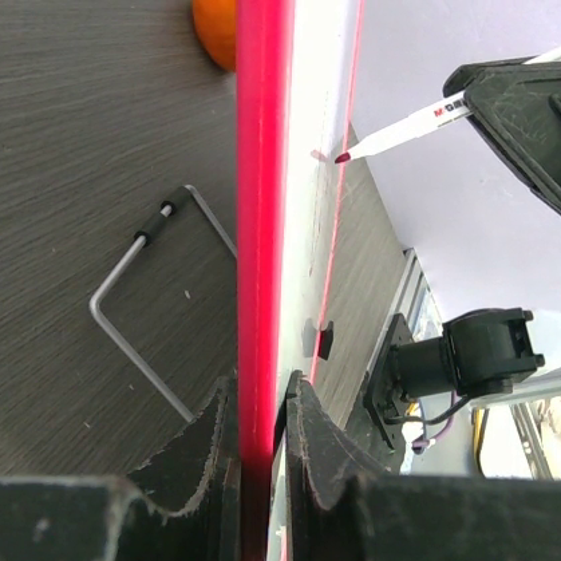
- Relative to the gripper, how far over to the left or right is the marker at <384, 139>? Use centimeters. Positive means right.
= 5.2
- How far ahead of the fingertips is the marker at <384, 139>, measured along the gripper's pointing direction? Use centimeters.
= 12.0
